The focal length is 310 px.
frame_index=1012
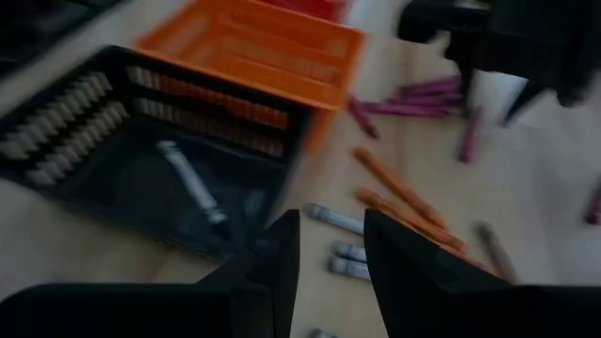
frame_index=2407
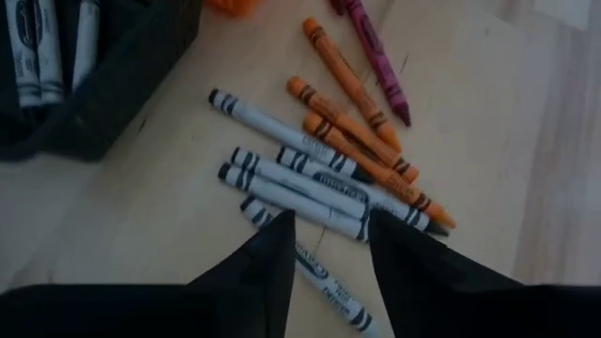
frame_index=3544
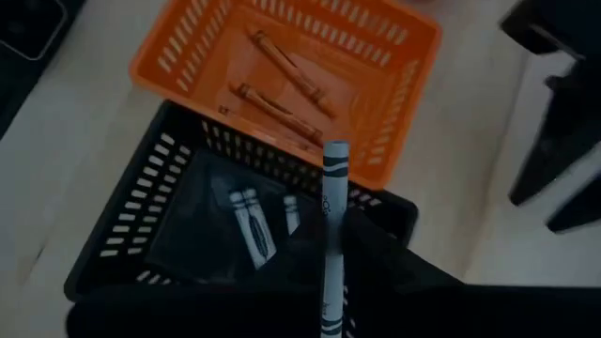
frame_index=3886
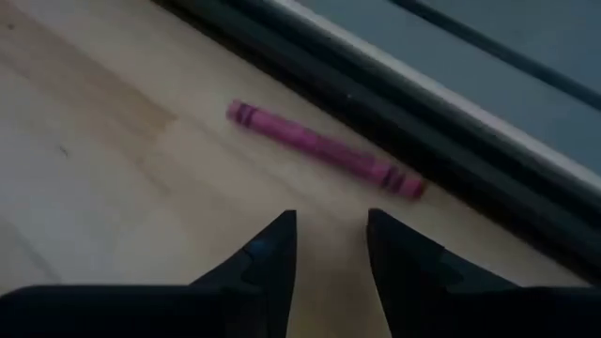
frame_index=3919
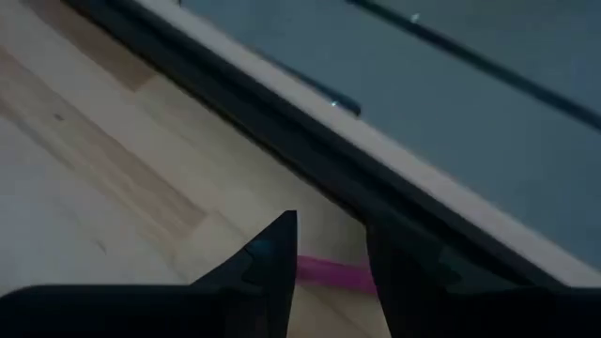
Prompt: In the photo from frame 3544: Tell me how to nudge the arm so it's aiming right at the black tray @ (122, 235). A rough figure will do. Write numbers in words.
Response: eleven centimetres left and three centimetres down

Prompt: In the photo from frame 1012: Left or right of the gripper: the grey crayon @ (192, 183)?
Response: left

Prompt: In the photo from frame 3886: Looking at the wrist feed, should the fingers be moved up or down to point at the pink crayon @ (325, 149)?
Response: up

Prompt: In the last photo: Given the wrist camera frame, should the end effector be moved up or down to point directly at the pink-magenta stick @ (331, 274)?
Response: down

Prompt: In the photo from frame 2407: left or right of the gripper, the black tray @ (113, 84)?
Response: left

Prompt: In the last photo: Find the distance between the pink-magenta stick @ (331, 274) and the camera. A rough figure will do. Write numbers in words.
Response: twelve centimetres

